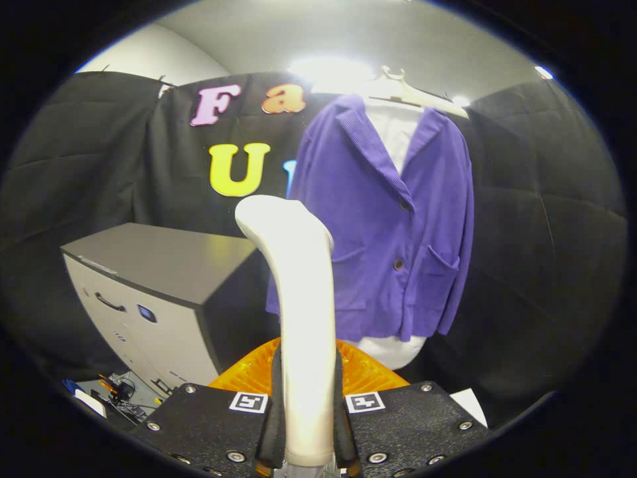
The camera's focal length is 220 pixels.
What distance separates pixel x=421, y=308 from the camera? 44.2cm
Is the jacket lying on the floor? No, it's hanging up
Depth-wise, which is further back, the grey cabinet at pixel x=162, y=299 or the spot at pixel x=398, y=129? the spot at pixel x=398, y=129
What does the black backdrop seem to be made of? Fabric
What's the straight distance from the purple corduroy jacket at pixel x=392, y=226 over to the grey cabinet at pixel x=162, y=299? 42.9cm
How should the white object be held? Firmly, by its long narrow body
